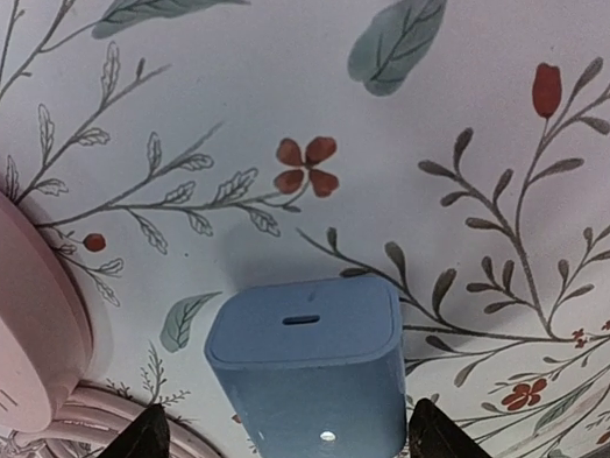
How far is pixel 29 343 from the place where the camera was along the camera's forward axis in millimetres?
85

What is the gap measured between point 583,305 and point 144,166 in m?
0.122

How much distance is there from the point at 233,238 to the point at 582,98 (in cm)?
8.6

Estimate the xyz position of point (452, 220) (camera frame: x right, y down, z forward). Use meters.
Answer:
(0.033, -0.002, 0.085)

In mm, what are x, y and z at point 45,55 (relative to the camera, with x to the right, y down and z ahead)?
(-61, -41, 74)

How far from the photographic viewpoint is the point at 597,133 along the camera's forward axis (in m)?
0.071

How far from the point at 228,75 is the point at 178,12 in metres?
0.017

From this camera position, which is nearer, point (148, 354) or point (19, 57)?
point (19, 57)

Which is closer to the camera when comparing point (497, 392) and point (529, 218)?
point (529, 218)

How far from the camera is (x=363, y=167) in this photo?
0.082 meters

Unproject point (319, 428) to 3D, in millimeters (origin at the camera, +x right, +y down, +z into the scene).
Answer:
(4, 45, 82)

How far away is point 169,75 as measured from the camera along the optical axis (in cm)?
7.6

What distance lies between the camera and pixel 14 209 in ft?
0.304

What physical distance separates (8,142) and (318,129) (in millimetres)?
85

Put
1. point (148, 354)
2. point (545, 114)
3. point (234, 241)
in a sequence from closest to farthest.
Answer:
point (545, 114)
point (234, 241)
point (148, 354)

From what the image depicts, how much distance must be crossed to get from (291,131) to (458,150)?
3.5cm

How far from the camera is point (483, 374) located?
0.353 ft

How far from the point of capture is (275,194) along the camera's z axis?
0.284ft

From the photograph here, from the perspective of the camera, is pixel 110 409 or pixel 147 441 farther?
pixel 110 409

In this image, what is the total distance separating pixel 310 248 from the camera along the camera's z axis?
0.092 meters

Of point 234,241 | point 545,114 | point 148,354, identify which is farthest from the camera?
point 148,354

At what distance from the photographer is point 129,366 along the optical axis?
12.3cm
